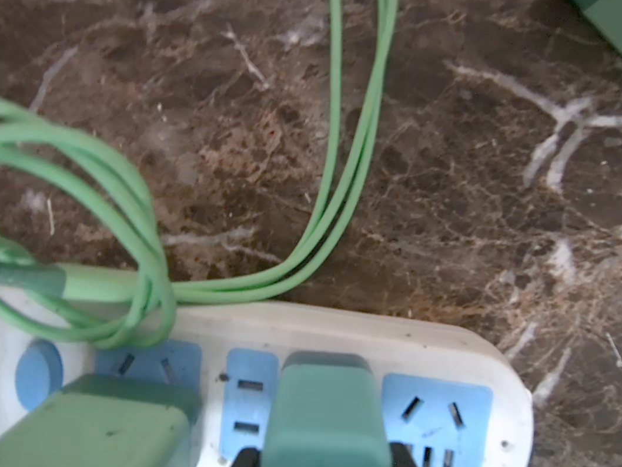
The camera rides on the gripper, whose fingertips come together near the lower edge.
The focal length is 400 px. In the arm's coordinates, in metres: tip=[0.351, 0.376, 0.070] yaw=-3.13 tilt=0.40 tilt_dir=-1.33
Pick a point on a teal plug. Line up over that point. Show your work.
Teal plug: at (325, 423)
Where the gripper would land: (319, 465)
Error right in the image ≈ 0.003 m
Error up in the image ≈ 0.017 m
Image right, in the arm's axes = (cos(yaw), sin(yaw)) = (cos(-3.13), sin(-3.13)) = (-1.000, -0.012)
Image up, in the arm's axes = (-sin(yaw), cos(yaw)) = (0.012, -1.000)
Move = error right * image right + error up * image up = 0.003 * (-1.000, -0.012) + 0.017 * (0.012, -1.000) = (-0.003, -0.017) m
Target = tip + move = (0.351, 0.376) + (-0.003, -0.017) = (0.348, 0.359) m
Distance to move = sqrt((-0.003)^2 + (-0.017)^2) = 0.017 m
Lined up to begin with (within 0.02 m)? 0.017 < 0.02, so yes
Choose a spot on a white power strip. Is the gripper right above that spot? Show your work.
White power strip: at (432, 342)
Where the gripper would land: (319, 465)
Error right in the image ≈ 0.032 m
Error up in the image ≈ 0.019 m
Image right, in the arm's axes = (cos(yaw), sin(yaw)) = (cos(-3.13), sin(-3.13)) = (-1.000, -0.012)
Image up, in the arm's axes = (-sin(yaw), cos(yaw)) = (0.012, -1.000)
Move = error right * image right + error up * image up = 0.032 * (-1.000, -0.012) + 0.019 * (0.012, -1.000) = (-0.032, -0.019) m
Target = tip + move = (0.351, 0.376) + (-0.032, -0.019) = (0.319, 0.357) m
Distance to move = sqrt((-0.032)^2 + (-0.019)^2) = 0.037 m
Lined up (within 0.02 m)? 0.037 >= 0.02, so no
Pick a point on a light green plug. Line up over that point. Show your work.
Light green plug: at (77, 458)
Where the gripper would land: (319, 465)
Error right in the image ≈ -0.052 m
Error up in the image ≈ 0.007 m
Image right, in the arm's axes = (cos(yaw), sin(yaw)) = (cos(-3.13), sin(-3.13)) = (-1.000, -0.012)
Image up, in the arm's axes = (-sin(yaw), cos(yaw)) = (0.012, -1.000)
Move = error right * image right + error up * image up = -0.052 * (-1.000, -0.012) + 0.007 * (0.012, -1.000) = (0.052, -0.006) m
Target = tip + move = (0.351, 0.376) + (0.052, -0.006) = (0.403, 0.370) m
Distance to move = sqrt(0.052^2 + (-0.006)^2) = 0.052 m
Lined up to begin with (within 0.02 m)? 0.052 >= 0.02, so no
